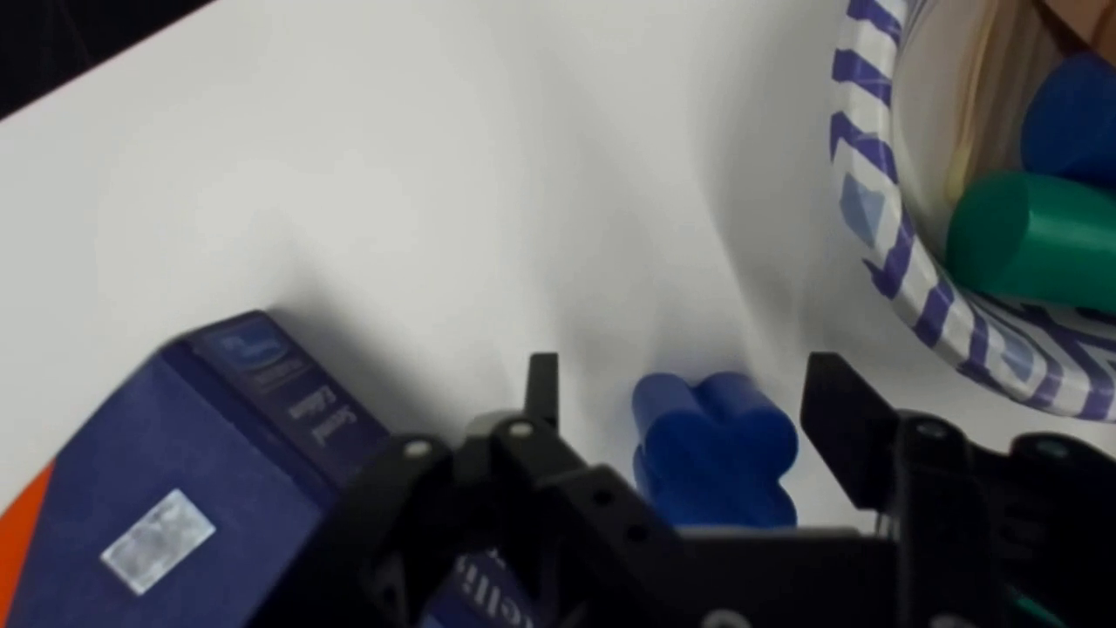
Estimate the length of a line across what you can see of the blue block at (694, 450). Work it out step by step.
True size ≈ 4.1 cm
Opposite edges: (636, 450), (798, 450)
Apparent size = 798 − 636 = 162 px
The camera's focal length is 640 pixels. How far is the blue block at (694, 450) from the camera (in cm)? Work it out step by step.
Distance = focal length × true size ÷ apparent size = 640 × 4.1 ÷ 162 = 16.2 cm
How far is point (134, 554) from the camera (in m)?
0.147
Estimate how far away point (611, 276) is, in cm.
18.7
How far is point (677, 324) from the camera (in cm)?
18.9
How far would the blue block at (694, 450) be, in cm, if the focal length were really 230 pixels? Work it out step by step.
Distance = focal length × true size ÷ apparent size = 230 × 4.1 ÷ 162 = 5.8 cm
